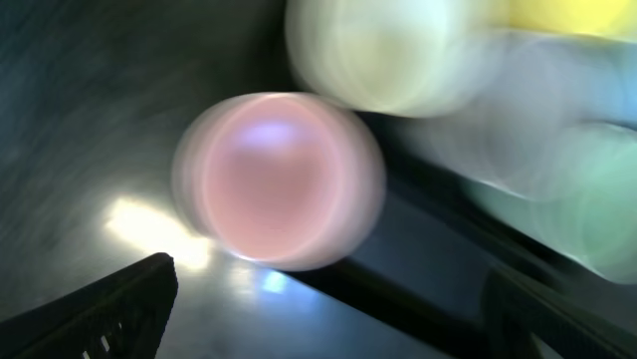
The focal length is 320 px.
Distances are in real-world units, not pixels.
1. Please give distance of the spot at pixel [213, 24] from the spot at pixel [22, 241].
18.1 cm
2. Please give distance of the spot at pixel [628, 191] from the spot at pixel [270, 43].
21.9 cm
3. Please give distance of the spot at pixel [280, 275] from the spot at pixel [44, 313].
17.4 cm
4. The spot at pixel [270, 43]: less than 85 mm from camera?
No
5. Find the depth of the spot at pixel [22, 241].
19.9 cm
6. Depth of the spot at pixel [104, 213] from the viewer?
20.5 cm
